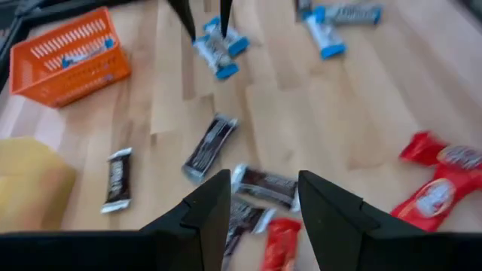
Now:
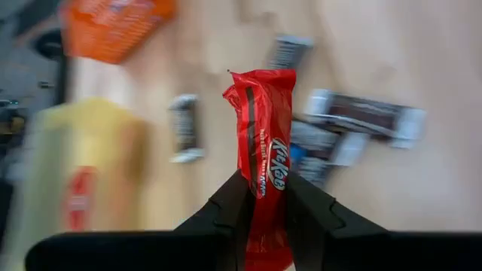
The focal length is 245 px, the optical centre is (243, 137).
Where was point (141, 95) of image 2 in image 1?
[75, 142]
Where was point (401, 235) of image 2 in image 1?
on the gripper
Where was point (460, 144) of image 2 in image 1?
hidden
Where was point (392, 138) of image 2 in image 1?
[292, 206]
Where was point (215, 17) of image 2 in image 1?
[165, 88]
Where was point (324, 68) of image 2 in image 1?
[246, 145]
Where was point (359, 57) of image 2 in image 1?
[271, 141]
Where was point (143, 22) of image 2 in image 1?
[95, 78]
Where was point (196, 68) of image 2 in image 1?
[139, 127]
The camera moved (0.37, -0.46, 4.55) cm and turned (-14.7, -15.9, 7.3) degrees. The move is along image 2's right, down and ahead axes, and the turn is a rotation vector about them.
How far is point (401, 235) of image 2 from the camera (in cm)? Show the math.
Same point in image 1: it moves with the camera, so can't triangulate
Depth by eye ~ 3.6 cm
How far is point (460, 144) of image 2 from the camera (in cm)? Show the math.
Same point in image 1: hidden, so can't triangulate
Depth by eye ~ 16.3 cm
